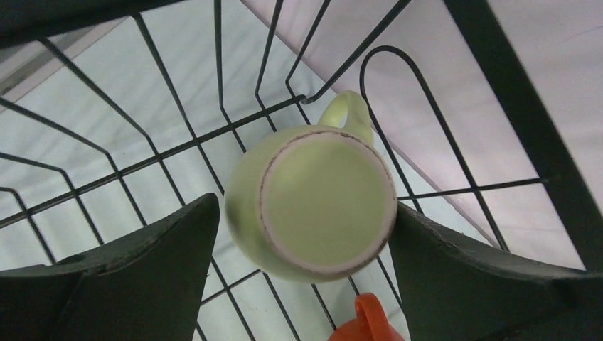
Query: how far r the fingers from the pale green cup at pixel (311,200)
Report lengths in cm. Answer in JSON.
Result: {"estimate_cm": 4.4}
